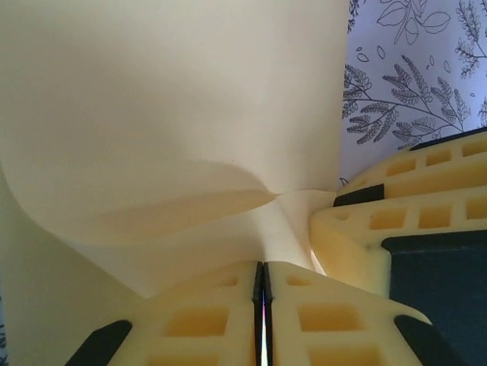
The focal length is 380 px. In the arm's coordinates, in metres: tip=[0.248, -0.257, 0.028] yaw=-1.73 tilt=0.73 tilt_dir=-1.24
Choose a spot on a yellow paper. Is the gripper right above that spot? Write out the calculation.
Yellow paper: at (161, 45)
Going straight down, the gripper lands at: (236, 260)
Gap right in the picture: about -0.018 m
Gap up in the picture: about 0.056 m
Picture right, in the arm's axes = (cos(yaw), sin(yaw)) = (cos(-1.73), sin(-1.73)) = (-0.159, -0.987)
Picture up, in the arm's axes = (-sin(yaw), cos(yaw)) = (0.987, -0.159)
Move = gap right * picture right + gap up * picture up = -0.018 * (-0.159, -0.987) + 0.056 * (0.987, -0.159) = (0.058, 0.009) m
New position = tip + move = (0.248, -0.257) + (0.058, 0.009) = (0.306, -0.248) m
Length of the move = sqrt(0.058^2 + 0.009^2) = 0.059 m
Lined up (within 0.02 m)? 0.059 >= 0.02, so no
